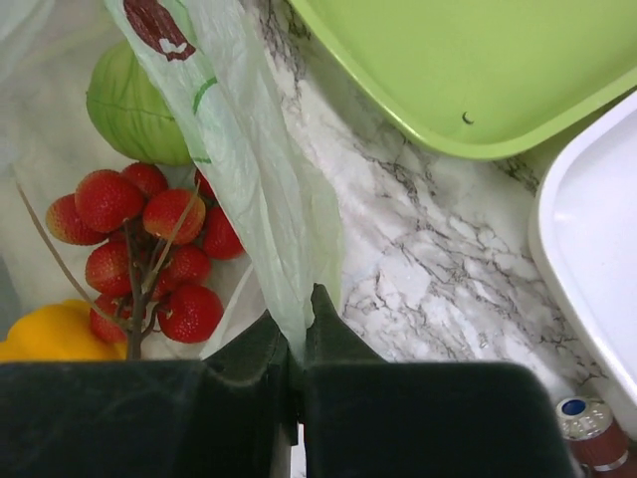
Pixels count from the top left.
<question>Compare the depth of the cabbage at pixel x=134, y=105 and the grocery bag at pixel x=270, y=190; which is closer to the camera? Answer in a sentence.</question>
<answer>Between the grocery bag at pixel x=270, y=190 and the cabbage at pixel x=134, y=105, the nearer to the camera turns out to be the grocery bag.</answer>
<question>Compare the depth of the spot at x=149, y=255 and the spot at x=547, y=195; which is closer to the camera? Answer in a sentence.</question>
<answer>Between the spot at x=547, y=195 and the spot at x=149, y=255, the nearer to the camera turns out to be the spot at x=547, y=195.</answer>
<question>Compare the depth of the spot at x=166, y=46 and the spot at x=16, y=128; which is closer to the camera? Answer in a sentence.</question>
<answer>Between the spot at x=16, y=128 and the spot at x=166, y=46, the nearer to the camera turns out to be the spot at x=166, y=46.</answer>
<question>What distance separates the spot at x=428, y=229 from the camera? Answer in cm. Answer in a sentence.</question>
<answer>The camera depth at the spot at x=428, y=229 is 30.2 centimetres.</answer>
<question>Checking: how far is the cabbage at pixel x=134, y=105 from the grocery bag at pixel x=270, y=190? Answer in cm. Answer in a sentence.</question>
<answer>The grocery bag at pixel x=270, y=190 lies at a distance from the cabbage at pixel x=134, y=105 of about 18.2 centimetres.</answer>
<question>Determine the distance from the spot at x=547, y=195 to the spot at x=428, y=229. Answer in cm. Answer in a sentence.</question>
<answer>The segment joining the spot at x=547, y=195 and the spot at x=428, y=229 has a length of 9.6 centimetres.</answer>
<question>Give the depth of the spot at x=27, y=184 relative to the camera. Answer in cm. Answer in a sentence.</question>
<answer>Along the camera's viewing axis, the spot at x=27, y=184 is 33.6 centimetres out.</answer>
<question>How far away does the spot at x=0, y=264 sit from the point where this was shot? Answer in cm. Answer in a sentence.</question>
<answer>Measured from the camera, the spot at x=0, y=264 is 32.9 centimetres away.</answer>
